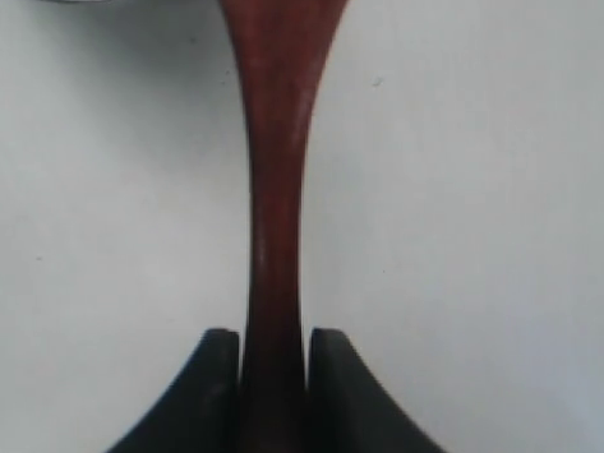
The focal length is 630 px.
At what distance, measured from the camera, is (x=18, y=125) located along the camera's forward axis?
0.220m

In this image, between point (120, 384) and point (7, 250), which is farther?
point (120, 384)

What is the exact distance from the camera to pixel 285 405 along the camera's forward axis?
0.337 feet

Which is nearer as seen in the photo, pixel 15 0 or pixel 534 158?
pixel 15 0

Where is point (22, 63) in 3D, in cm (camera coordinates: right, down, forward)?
(-9.4, -5.5, 20.9)

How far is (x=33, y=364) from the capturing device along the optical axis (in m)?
0.280

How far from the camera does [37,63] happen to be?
0.210 m

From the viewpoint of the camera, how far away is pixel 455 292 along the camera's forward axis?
1.047 ft

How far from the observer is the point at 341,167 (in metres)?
0.263

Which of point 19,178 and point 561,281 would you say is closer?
point 19,178

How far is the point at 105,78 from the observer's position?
218 millimetres

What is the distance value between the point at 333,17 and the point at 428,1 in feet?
0.531

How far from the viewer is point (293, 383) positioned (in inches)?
4.04

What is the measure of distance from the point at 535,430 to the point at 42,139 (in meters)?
0.336

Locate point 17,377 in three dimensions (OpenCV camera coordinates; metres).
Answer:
(-0.128, 0.067, 0.282)

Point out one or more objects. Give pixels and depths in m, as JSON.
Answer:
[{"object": "reddish-brown spoon", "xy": [275, 183], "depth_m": 0.093}]

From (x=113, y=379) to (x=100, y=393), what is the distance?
0.035 feet

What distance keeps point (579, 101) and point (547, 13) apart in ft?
0.150
